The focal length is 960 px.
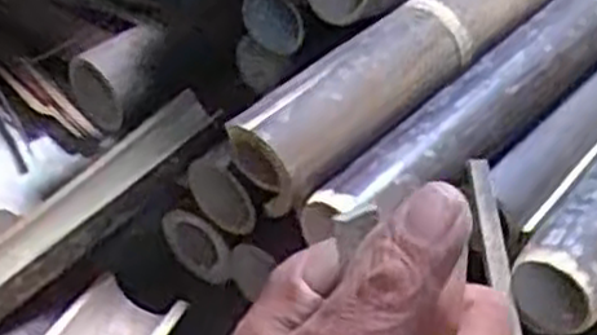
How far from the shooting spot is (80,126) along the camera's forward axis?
3.116ft

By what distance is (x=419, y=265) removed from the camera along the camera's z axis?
0.260 m

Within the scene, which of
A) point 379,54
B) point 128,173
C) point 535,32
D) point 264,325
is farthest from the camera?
point 128,173

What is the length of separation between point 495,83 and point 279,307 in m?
0.442

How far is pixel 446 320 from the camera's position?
272 millimetres

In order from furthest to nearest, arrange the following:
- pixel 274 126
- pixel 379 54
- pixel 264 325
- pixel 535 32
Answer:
pixel 535 32, pixel 379 54, pixel 274 126, pixel 264 325

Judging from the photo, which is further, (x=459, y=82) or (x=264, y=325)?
(x=459, y=82)

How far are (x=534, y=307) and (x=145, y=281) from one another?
15.77 inches

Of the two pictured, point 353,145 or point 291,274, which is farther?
point 353,145

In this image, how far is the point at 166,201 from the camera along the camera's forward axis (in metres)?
0.850

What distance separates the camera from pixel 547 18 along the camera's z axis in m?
0.765

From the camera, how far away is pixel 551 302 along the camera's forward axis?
24.46 inches

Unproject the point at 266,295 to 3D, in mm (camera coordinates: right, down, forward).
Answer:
(-9, 39, 294)

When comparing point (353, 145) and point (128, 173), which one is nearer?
point (353, 145)

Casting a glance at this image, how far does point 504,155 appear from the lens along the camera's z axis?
70.7cm

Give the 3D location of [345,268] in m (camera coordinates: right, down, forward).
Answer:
(0.013, 0.029, 0.273)

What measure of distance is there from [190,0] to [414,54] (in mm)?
346

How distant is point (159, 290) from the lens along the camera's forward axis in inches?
35.46

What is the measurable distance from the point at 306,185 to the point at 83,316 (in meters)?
0.278

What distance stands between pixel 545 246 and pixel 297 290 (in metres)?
0.356

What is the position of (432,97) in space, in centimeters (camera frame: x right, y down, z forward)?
(9.4, -4.9, 67.3)

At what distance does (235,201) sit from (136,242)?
139mm

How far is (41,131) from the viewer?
955 millimetres
